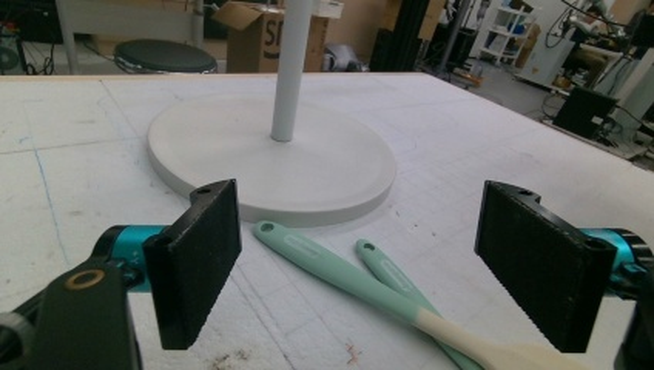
point column 290, row 63 depth value ... 25.5 cm
estimated depth of point column 205, row 199 ... 8.6 cm
spatial distance point column 43, row 273 to point column 347, row 188 ... 18.1 cm
farther item, point column 577, row 171 vs point column 33, row 16 ... point column 33, row 16
depth to point column 43, row 273 ... 15.6 cm
dist point column 205, row 199 to point column 33, row 16 ... 265.2 cm
point column 347, row 188 distance from viewpoint ... 25.2 cm
